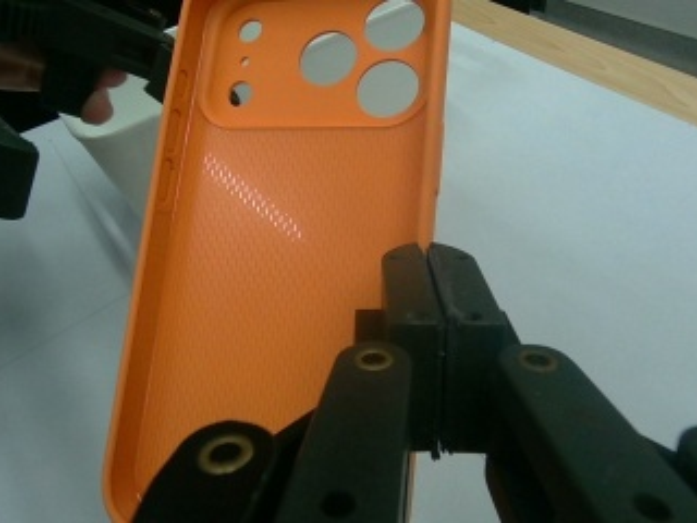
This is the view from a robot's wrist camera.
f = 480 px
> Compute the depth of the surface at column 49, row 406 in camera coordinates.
27.5 centimeters
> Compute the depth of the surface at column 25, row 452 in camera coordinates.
26.0 centimeters
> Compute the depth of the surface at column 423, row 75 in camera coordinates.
15.4 centimeters
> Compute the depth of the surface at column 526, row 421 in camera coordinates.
6.0 centimeters
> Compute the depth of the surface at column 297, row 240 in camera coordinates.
15.6 centimeters
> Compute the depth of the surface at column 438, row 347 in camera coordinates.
7.8 centimeters
